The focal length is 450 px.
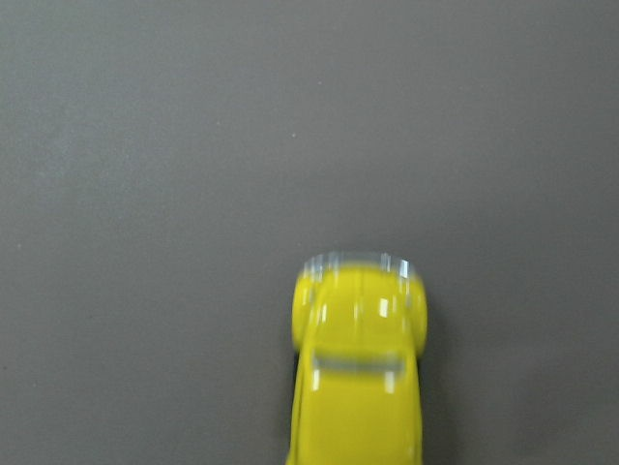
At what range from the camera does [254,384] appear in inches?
7.02

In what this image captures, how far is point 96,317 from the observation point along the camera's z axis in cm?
18.8

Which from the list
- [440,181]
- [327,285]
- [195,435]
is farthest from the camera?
[440,181]

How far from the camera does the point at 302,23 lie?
21.9cm

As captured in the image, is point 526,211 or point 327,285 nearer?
point 327,285

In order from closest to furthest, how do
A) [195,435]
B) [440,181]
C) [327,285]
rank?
1. [327,285]
2. [195,435]
3. [440,181]

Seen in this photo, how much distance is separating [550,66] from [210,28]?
163mm

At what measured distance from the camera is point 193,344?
183 millimetres

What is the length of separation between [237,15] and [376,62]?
0.073 meters

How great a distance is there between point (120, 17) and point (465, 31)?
0.171 meters

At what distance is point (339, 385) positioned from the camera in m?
0.135

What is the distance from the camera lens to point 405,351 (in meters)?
0.141

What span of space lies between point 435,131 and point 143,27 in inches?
5.99

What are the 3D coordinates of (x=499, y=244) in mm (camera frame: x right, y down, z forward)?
(79, 4, 187)

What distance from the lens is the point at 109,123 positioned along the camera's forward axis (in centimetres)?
21.1

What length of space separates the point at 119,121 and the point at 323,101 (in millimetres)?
96

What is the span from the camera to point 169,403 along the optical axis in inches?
7.02

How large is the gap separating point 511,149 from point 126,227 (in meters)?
0.173

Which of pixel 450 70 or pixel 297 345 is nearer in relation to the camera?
pixel 297 345

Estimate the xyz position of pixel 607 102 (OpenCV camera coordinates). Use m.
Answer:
(0.134, -0.059, 0.200)

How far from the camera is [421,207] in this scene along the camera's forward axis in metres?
0.193

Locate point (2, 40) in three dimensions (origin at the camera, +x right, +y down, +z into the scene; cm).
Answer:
(-15.6, -9.9, 22.7)

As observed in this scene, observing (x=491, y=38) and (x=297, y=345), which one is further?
(x=491, y=38)
